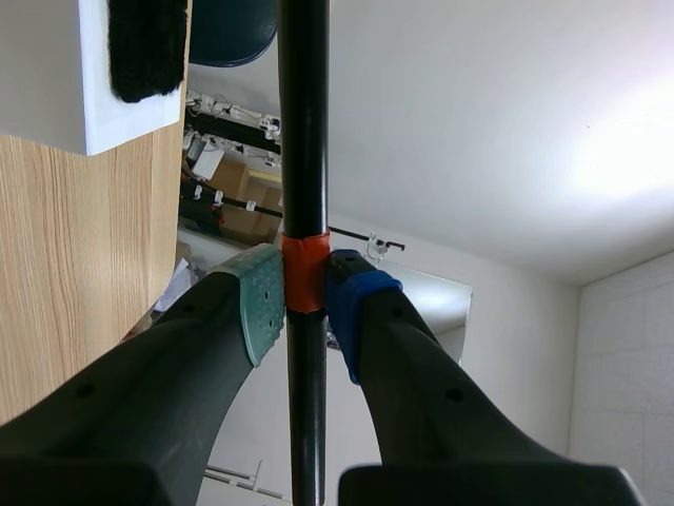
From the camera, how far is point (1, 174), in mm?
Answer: About 273 mm
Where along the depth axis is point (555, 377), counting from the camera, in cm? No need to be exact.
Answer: About 262 cm
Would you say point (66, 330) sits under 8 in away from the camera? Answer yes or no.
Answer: No
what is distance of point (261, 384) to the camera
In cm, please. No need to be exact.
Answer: About 231 cm
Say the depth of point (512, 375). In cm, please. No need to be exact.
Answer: About 260 cm
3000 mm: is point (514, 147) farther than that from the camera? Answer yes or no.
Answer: No
